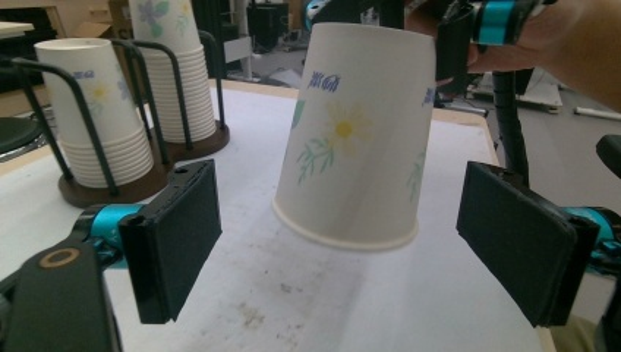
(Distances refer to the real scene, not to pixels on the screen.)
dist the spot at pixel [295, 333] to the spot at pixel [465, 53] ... 7.0 inches.
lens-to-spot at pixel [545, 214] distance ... 2.7 inches.
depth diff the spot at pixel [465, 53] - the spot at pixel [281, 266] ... -5.0 inches.
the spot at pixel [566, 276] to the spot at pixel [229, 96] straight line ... 22.7 inches.
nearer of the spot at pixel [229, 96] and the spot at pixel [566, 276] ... The spot at pixel [566, 276].
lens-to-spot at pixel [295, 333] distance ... 7.7 inches.
